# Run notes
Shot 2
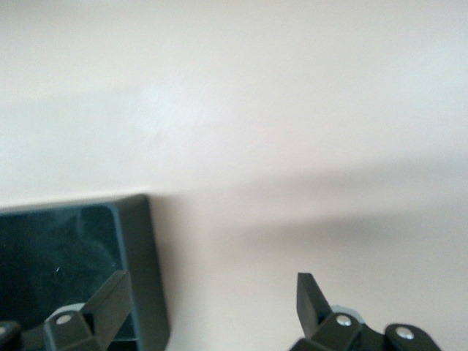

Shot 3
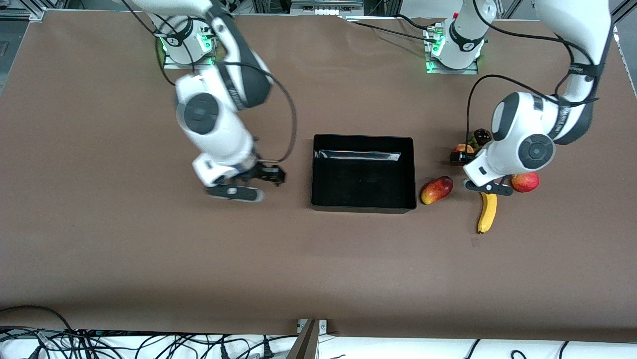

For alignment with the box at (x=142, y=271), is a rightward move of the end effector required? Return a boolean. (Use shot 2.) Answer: false
